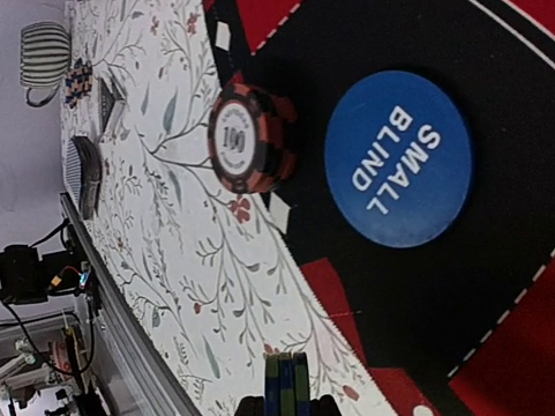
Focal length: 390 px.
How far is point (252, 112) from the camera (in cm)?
12.7
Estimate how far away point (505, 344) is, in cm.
8.5
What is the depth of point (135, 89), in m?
0.269
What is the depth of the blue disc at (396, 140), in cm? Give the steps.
Actual size ≈ 4.7 cm
Edge pixels: (390, 70), (406, 246)
Size in pixels = √((406 − 390)² + (246 − 70)²) = 177 px
Distance from the camera = focal length × actual size / size in pixels = 390 × 4.7 / 177 = 10.4 cm
